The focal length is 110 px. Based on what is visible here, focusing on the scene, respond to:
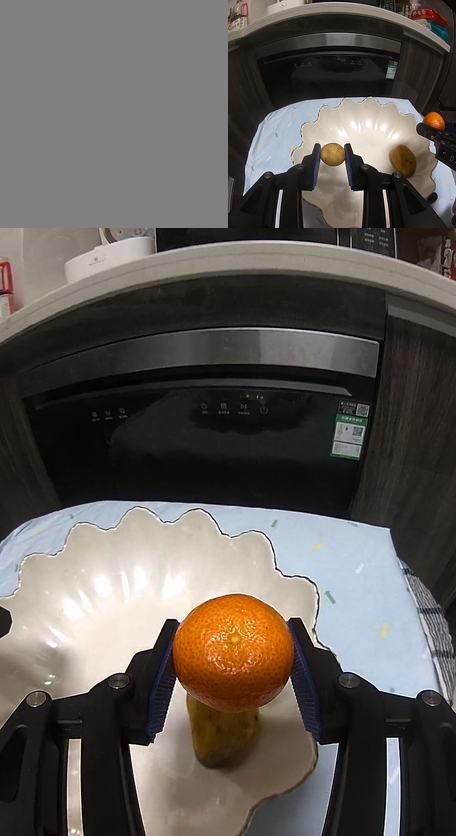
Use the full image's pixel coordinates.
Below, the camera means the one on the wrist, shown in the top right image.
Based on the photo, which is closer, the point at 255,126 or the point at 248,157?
the point at 248,157

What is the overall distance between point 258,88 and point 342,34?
0.415 metres

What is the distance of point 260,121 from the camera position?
0.404 m

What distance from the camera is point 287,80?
39.0 cm

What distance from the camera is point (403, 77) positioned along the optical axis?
427mm

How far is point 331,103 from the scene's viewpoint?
0.351 meters

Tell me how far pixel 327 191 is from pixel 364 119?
184 millimetres

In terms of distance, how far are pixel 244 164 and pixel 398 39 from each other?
76.3 centimetres

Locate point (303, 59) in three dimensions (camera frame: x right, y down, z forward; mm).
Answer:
(-136, -202, 342)

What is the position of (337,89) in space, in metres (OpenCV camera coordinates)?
(-0.017, -0.103, 0.455)

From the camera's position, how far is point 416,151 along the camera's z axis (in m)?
0.195

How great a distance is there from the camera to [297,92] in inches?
17.28

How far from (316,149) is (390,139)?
0.686 ft

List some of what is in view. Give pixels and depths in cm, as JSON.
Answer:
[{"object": "black built-in oven", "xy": [326, 77], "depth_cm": 40.9}, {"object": "cloth-covered table", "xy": [275, 133], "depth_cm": 24.6}, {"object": "small tan round fruit", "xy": [332, 154], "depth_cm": 9.9}, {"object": "white scalloped bowl", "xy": [368, 116], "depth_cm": 26.7}, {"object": "yellow-brown oval fruit", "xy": [404, 160], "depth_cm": 17.5}]

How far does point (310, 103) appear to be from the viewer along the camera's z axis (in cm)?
34.4

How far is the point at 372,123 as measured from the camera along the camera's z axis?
266 millimetres

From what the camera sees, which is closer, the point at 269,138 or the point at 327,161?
the point at 327,161

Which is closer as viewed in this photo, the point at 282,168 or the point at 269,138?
the point at 282,168
